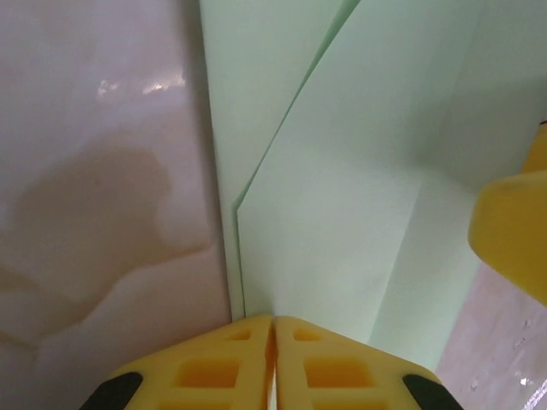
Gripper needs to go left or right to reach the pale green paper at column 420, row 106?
right
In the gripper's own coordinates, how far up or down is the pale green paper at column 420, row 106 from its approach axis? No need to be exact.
5 cm up
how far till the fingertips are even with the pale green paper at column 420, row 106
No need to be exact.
4 cm
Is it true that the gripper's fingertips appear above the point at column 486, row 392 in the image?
yes
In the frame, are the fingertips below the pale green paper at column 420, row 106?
yes
